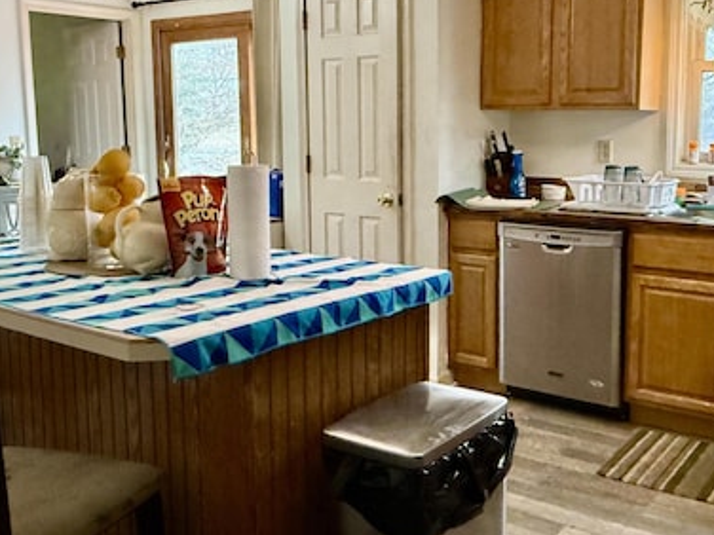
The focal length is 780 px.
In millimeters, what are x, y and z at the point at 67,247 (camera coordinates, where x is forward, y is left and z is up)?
(2091, 726, 55)

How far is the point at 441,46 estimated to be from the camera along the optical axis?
367cm

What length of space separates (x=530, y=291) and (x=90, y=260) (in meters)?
2.05

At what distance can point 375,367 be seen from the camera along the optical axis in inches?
74.5

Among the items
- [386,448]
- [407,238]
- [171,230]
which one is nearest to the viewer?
[386,448]

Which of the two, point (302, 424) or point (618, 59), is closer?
point (302, 424)

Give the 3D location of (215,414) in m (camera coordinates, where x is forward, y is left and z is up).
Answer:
(1.62, 0.27, -0.29)

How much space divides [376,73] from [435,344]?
1410mm

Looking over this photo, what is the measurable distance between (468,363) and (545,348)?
50 cm

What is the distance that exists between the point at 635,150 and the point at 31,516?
320cm

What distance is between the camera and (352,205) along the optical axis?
4182 millimetres

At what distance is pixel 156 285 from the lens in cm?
181

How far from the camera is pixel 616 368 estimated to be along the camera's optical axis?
331cm

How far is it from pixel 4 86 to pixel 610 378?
426cm

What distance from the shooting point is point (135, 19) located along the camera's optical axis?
6.00m

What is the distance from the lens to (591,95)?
11.8 feet

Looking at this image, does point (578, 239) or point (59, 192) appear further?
point (578, 239)

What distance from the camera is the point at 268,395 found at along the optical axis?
1.60 m

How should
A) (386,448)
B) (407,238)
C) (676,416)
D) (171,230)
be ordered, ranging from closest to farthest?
(386,448)
(171,230)
(676,416)
(407,238)

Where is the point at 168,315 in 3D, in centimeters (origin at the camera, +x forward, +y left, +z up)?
(154, 35, -9)

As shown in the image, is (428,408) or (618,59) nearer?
(428,408)

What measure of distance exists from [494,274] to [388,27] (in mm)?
1329

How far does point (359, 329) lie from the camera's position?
183 centimetres
